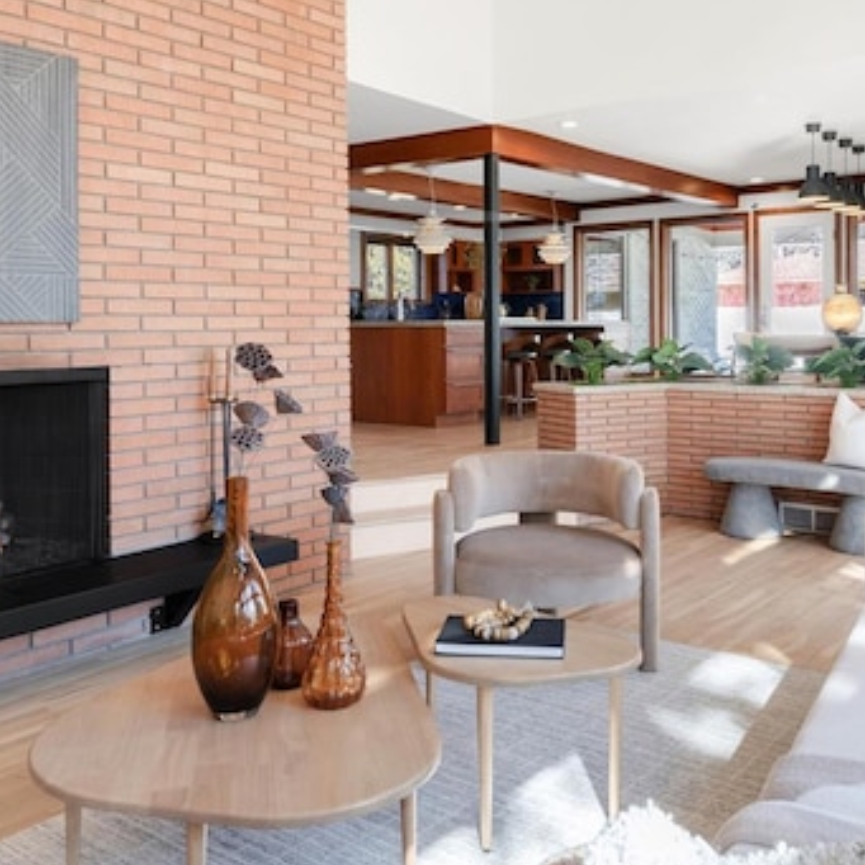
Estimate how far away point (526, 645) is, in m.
2.352
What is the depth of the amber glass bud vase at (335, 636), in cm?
209.2
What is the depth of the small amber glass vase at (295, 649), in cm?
221.9
